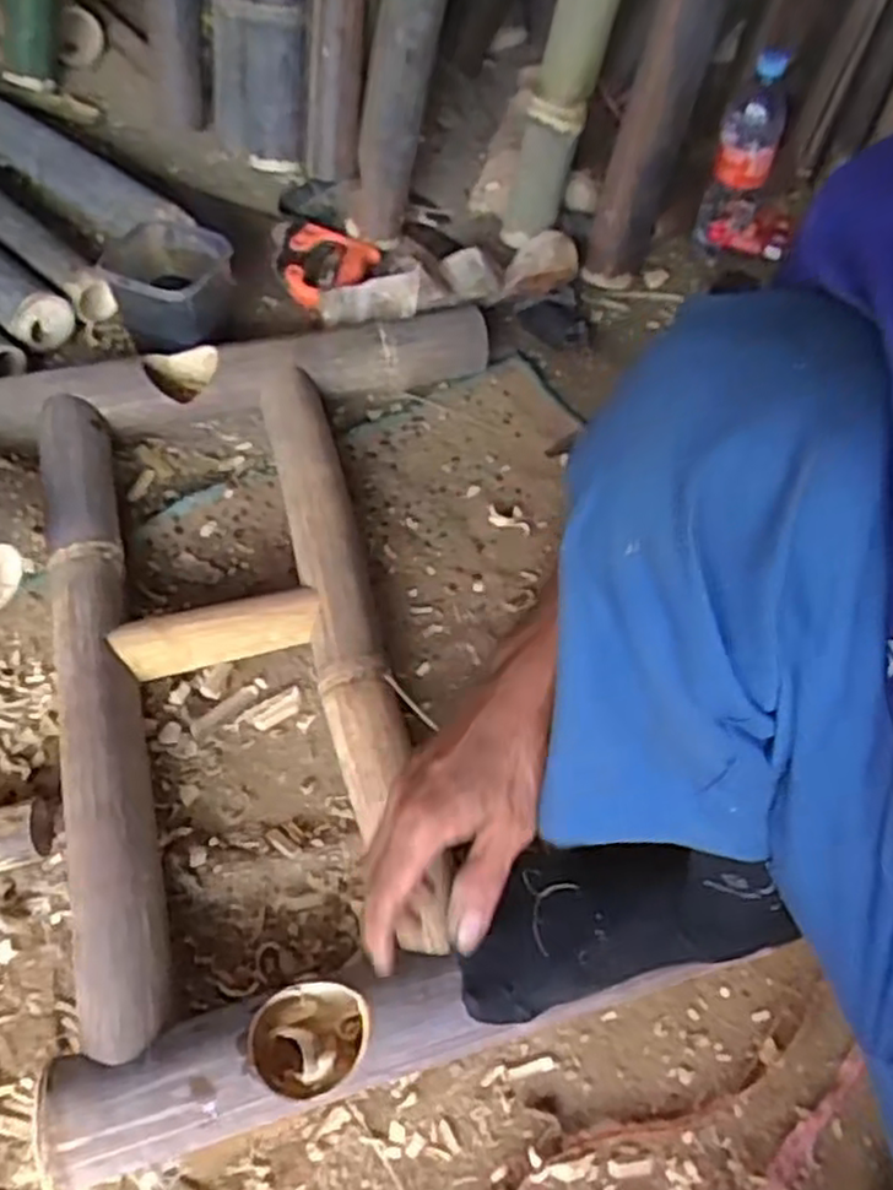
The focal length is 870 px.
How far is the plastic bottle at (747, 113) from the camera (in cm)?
103.1
